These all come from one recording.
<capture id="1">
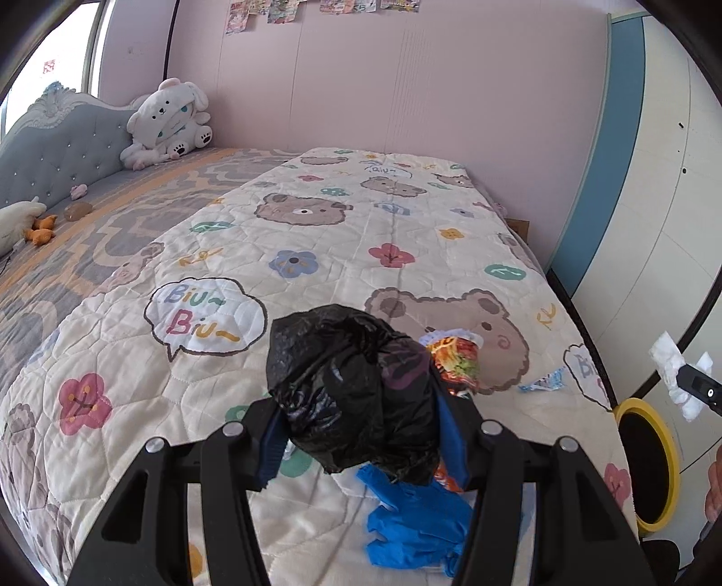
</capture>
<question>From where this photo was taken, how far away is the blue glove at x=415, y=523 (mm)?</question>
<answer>144 millimetres.</answer>
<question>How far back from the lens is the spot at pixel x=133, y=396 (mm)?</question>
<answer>202 millimetres.</answer>
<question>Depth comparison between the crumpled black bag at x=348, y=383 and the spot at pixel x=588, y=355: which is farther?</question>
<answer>The spot at pixel x=588, y=355.</answer>
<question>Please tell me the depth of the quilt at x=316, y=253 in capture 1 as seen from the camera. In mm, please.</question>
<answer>469 millimetres.</answer>
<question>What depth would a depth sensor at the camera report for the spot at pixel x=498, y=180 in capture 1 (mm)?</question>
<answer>1339 millimetres.</answer>
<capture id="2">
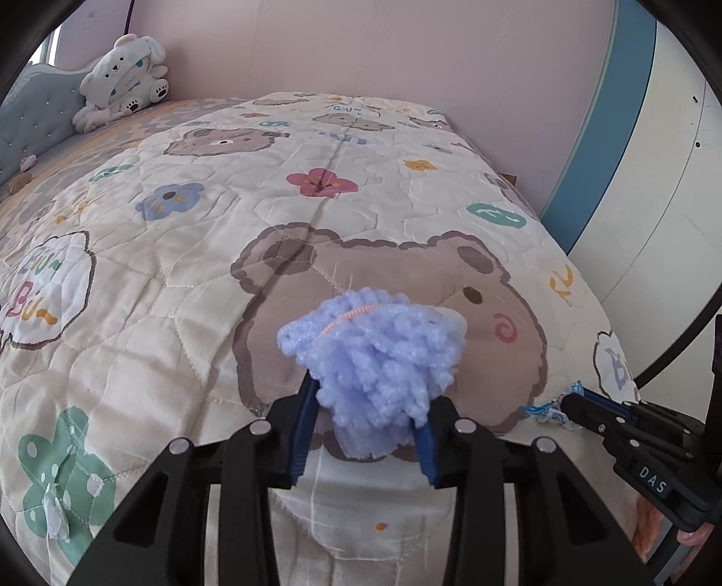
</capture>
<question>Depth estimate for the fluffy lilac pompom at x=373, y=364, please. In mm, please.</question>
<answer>95 millimetres.</answer>
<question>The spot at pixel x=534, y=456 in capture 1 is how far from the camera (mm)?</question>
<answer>61 millimetres.</answer>
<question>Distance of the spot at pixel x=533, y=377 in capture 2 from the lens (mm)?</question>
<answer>155 millimetres.</answer>
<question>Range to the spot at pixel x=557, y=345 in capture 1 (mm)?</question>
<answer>354 millimetres.</answer>
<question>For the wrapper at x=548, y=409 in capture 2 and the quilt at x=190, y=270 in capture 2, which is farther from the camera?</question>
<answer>The quilt.</answer>
